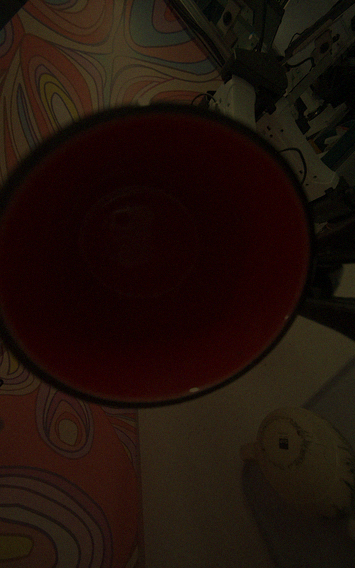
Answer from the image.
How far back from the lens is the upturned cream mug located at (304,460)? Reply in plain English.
I'd estimate 21.3 centimetres.
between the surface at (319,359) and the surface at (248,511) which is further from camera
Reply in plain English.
The more distant is the surface at (319,359).
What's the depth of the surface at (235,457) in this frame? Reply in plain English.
35.0 centimetres, roughly.
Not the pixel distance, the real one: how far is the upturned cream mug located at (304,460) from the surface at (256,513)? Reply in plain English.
14.9 centimetres
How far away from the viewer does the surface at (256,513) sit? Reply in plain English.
Maybe 27.7 centimetres.
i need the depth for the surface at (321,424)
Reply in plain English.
23.6 centimetres or so.
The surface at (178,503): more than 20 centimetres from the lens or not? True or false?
True
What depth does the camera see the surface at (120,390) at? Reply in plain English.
Somewhere near 6.3 centimetres.
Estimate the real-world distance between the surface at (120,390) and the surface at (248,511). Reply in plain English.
My estimate is 39.0 centimetres.
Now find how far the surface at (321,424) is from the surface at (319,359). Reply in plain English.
Somewhere around 14.7 centimetres.
